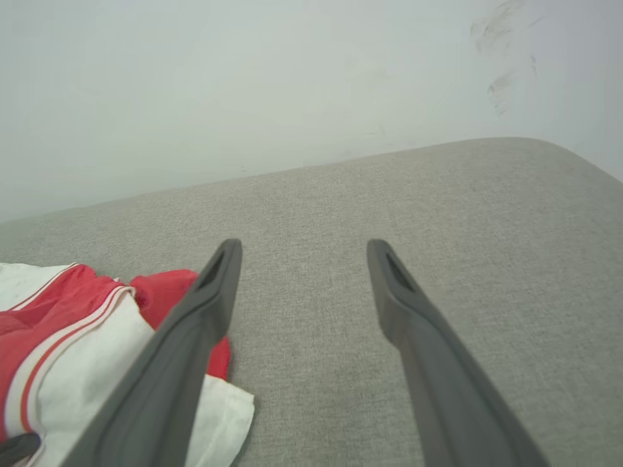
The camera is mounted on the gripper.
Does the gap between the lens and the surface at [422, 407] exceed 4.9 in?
no

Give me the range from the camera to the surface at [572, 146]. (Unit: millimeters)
613 mm

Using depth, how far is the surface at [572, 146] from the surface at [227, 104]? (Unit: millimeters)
661 mm

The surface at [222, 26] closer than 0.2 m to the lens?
no

